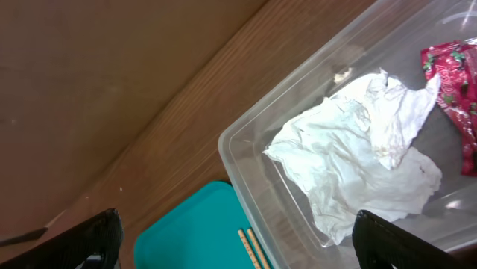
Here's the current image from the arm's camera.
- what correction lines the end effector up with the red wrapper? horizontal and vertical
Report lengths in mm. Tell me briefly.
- 212 mm right and 39 mm up in the gripper's frame.
